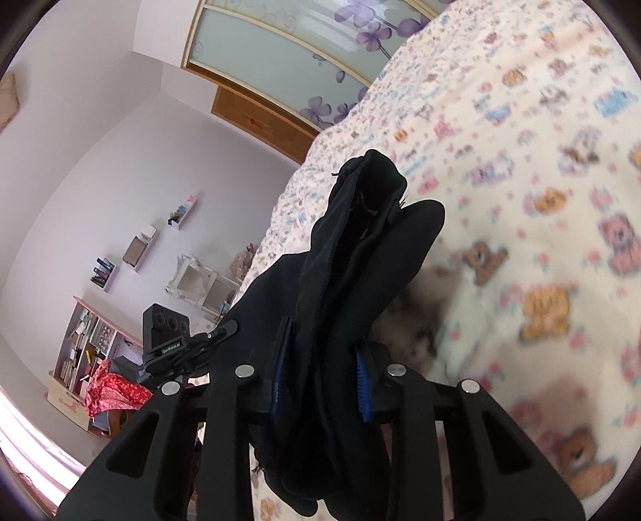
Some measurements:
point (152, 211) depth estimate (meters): 2.2
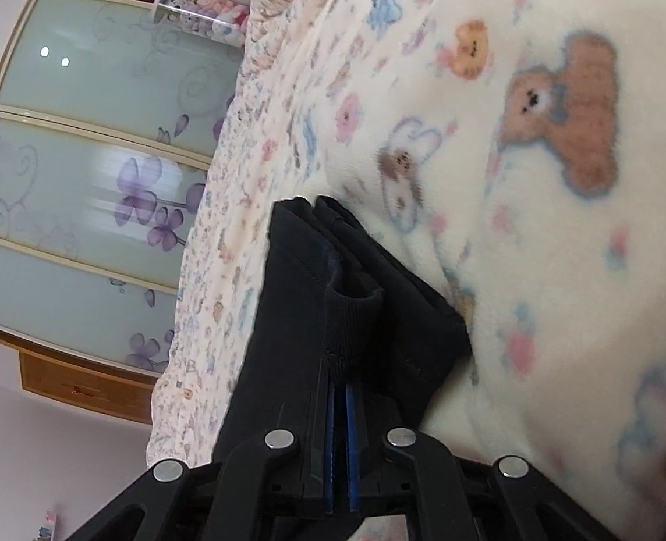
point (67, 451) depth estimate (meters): 2.3
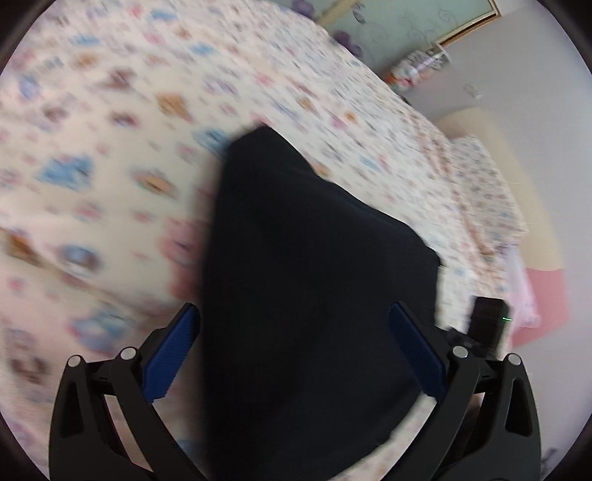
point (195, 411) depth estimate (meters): 0.1
